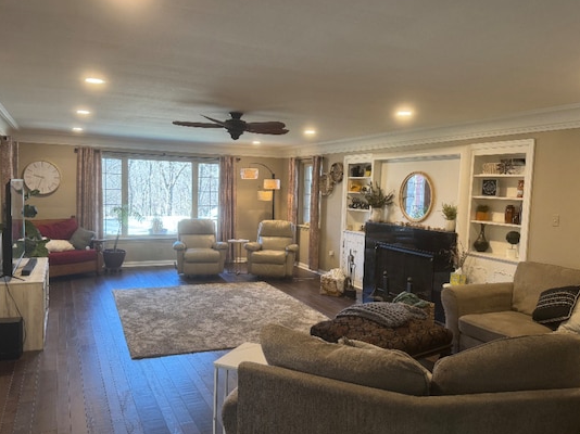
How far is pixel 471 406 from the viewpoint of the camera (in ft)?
5.71

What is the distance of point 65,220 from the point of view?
761cm

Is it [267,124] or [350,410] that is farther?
[267,124]

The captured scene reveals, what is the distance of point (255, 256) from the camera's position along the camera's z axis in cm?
762

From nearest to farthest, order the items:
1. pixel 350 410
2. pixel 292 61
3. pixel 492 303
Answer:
pixel 350 410
pixel 292 61
pixel 492 303

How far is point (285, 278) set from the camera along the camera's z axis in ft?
25.4

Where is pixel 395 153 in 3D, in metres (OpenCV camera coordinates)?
(1.52, -0.91, 6.58)

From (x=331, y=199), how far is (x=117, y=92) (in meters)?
4.67

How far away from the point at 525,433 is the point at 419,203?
15.4 ft

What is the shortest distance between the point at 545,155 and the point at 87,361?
474 cm

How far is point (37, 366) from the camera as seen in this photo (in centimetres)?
373

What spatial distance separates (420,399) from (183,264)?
20.1 feet

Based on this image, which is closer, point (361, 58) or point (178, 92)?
point (361, 58)

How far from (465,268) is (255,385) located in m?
4.11

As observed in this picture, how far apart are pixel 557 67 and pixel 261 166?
6.92 meters

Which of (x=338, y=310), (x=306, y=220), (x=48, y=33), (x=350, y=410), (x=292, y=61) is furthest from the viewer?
(x=306, y=220)

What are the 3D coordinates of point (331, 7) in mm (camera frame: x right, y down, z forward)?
(185, -936, 2031)

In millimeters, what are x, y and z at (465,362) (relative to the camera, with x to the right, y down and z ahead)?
(711, 594, 1852)

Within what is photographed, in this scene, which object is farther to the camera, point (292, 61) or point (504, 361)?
point (292, 61)

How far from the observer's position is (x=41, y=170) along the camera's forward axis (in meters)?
7.63

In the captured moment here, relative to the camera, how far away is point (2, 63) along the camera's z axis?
10.3ft

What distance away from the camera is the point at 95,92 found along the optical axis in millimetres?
4123

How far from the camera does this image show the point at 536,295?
4.18 metres
